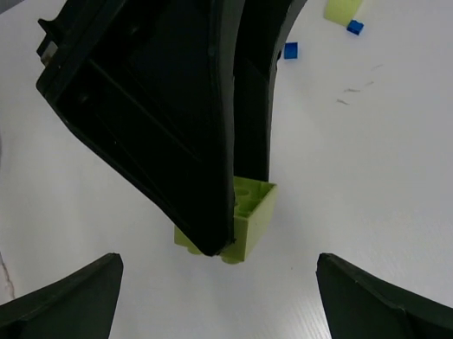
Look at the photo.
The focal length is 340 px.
[request] Sweeping a ruler's edge bottom-to-top across the picture, which object does it meet first, the yellow-green lego at x=255, y=196 or the small blue lego at x=355, y=26?
[reply] the yellow-green lego
[request] Mirror this picture across its vertical midline: is the small blue lego at x=355, y=26 now left or right of centre?
[reply] left
[request] Relative to the yellow-green lego at x=255, y=196, does the small blue lego at x=355, y=26 belong to the background or the foreground of the shot?
[reply] the background
[request] Moving the small blue lego at x=355, y=26 the greatest distance sideways to touch a side border, which border, right or left, would it touch?
[reply] left
